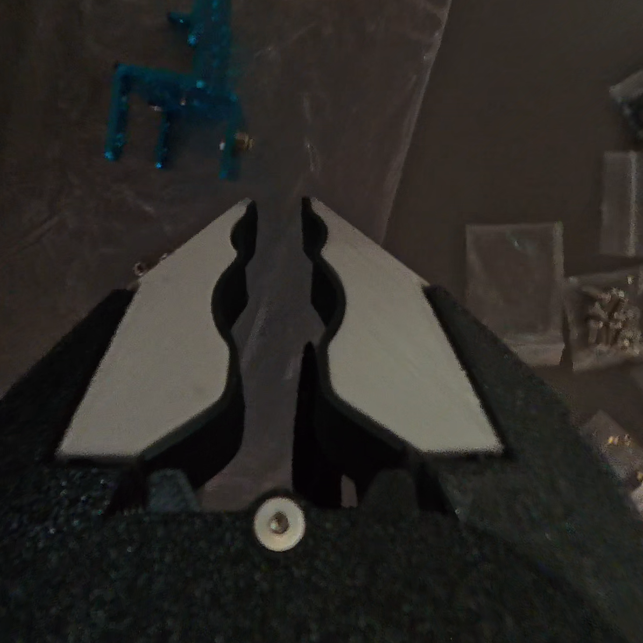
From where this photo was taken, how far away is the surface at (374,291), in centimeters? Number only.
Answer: 9.5
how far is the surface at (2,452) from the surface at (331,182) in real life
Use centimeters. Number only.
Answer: 13.9
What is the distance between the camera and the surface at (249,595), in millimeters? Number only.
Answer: 51
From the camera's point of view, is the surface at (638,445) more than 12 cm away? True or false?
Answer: True
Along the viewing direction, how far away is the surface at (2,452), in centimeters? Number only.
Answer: 6.4
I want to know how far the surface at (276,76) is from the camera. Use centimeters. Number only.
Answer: 15.5
